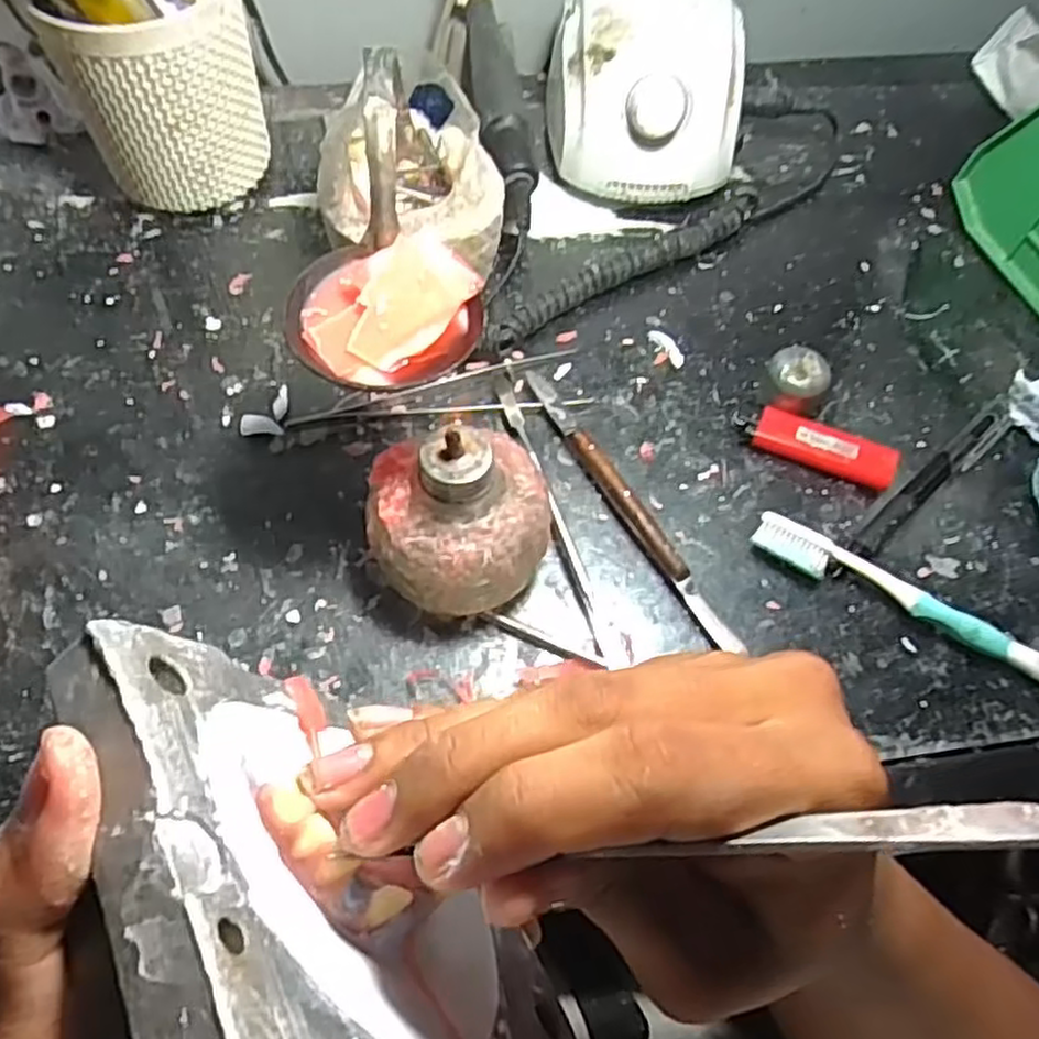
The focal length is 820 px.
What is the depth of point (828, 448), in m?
0.395
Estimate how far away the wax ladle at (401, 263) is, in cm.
30.4
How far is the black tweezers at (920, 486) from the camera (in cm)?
39.9
